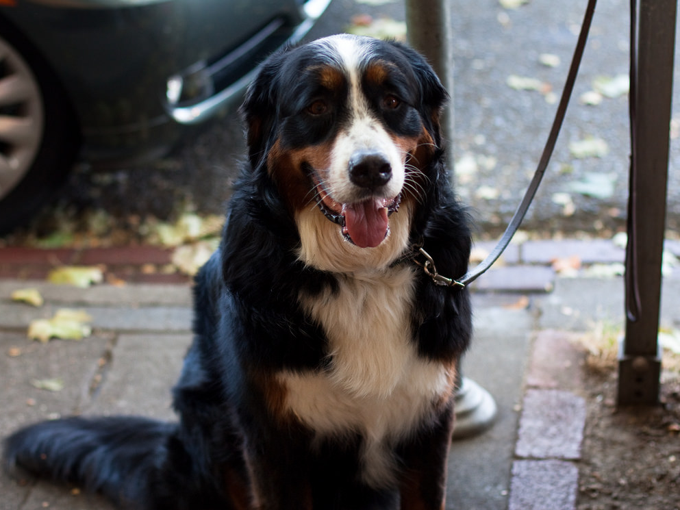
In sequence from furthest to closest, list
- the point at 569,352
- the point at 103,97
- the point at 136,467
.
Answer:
the point at 103,97
the point at 569,352
the point at 136,467

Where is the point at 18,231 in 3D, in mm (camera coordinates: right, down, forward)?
(-1700, -127, 4220)

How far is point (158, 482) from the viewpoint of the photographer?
8.14ft

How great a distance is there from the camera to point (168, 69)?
12.4ft

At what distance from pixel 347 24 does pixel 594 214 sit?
2.34m

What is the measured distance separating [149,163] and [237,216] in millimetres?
2029

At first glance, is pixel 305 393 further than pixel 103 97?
No

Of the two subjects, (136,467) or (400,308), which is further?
(136,467)

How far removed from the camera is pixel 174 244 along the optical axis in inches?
161

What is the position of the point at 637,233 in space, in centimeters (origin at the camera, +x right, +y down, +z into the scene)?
(97, -7, 258)

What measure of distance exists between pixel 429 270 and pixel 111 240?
2.48 meters

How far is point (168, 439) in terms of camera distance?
2.52m

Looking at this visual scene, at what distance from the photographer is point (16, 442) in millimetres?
2690

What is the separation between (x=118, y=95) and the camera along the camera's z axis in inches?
149

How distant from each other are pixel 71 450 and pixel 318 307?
43.9 inches

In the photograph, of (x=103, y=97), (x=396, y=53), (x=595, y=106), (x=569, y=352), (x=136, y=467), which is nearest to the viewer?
(x=396, y=53)

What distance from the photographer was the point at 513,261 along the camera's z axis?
12.2 feet

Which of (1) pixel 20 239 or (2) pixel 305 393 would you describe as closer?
(2) pixel 305 393

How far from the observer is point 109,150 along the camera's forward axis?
12.9 feet

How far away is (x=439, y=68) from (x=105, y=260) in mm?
2163

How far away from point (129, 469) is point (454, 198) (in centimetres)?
135

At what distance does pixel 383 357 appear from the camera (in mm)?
2102

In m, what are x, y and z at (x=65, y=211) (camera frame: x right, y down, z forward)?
(-1.50, -0.24, 4.36)
